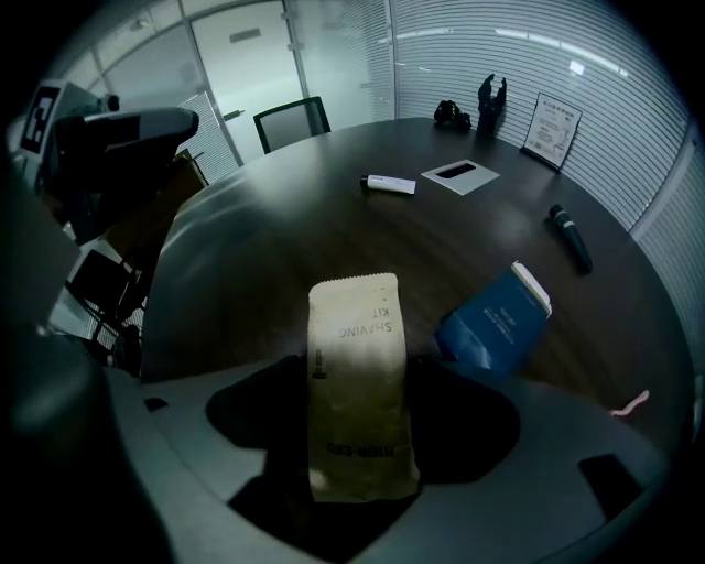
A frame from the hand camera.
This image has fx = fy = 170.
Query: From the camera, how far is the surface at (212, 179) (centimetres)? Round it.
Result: 130 centimetres
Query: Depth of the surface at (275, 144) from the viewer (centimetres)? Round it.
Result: 85 centimetres
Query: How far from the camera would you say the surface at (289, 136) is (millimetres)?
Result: 846 millimetres
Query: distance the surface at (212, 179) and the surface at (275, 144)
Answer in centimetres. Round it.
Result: 114 centimetres
